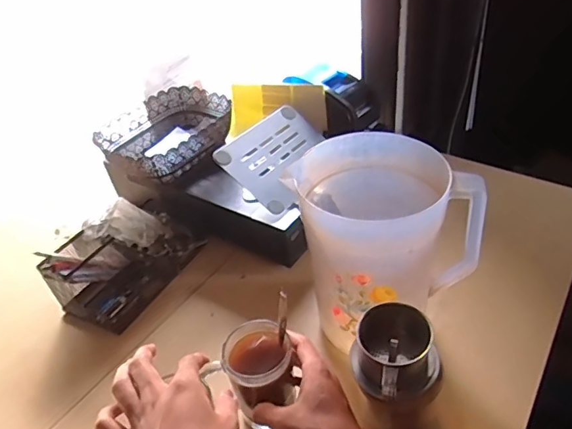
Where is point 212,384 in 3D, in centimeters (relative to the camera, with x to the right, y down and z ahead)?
(-7.3, 17.5, 50.3)

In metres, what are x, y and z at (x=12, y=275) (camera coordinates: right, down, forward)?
(-0.399, 0.092, 0.773)

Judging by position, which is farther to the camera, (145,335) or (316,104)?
(316,104)

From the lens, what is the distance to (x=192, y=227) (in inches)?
31.33

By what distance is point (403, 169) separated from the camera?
1.810ft

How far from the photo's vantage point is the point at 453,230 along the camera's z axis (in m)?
0.741

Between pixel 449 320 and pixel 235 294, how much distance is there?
12.28 inches

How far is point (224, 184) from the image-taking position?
0.790 m

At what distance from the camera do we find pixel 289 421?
0.451 m

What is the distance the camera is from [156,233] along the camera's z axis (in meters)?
0.756

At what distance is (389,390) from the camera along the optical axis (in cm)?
42.1

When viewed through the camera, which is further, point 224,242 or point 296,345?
point 224,242

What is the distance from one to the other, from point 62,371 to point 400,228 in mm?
473

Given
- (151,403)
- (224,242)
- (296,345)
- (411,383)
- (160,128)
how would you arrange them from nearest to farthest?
(151,403) < (411,383) < (296,345) < (224,242) < (160,128)

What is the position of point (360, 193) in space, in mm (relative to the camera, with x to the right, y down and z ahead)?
(98, -27, 617)

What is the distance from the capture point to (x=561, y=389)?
4.188 feet

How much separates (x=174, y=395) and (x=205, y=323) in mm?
262

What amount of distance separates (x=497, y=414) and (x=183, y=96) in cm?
69.8

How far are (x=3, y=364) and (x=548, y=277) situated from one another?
78.0 centimetres

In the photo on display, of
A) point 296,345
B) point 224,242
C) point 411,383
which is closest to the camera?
point 411,383

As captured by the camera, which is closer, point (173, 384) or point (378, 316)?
point (173, 384)

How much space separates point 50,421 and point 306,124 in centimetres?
53.0

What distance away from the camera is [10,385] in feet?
2.168
